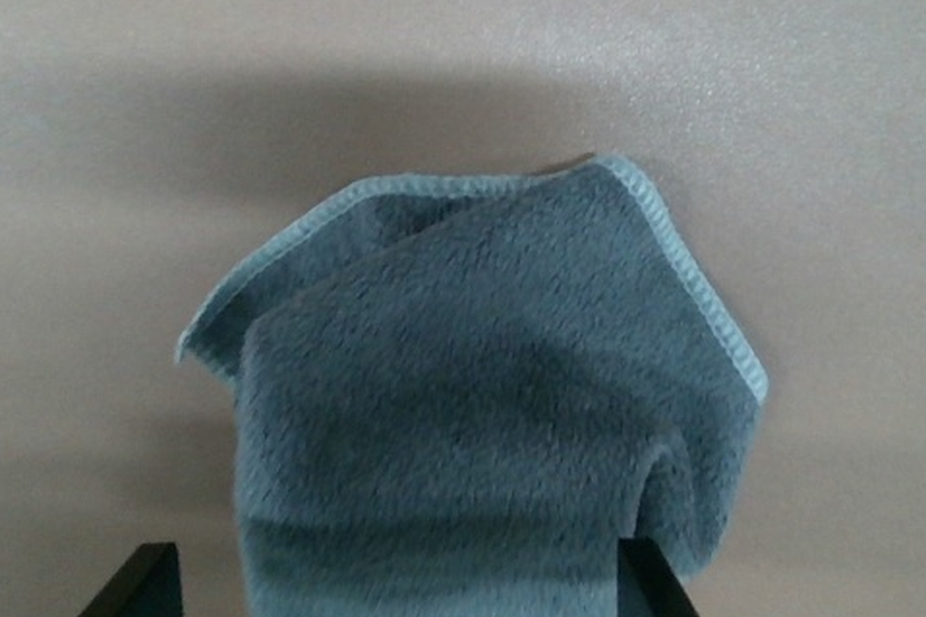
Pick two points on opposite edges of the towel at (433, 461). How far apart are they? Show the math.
True size ≈ 12.5 cm
Edges: (235, 478), (752, 434)
Size in pixels = sqrt((752 - 235)^2 + (478 - 434)^2) = 519 px
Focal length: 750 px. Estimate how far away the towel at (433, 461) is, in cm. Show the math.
Distance = focal length * true size / size in pixels = 750 * 12.5 / 519 = 18.1 cm
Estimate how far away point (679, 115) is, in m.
0.180
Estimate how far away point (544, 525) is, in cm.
16.8
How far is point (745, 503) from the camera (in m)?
0.199
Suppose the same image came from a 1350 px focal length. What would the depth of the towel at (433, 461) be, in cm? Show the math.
Distance = focal length * true size / size in pixels = 1350 * 12.5 / 519 = 32.5 cm
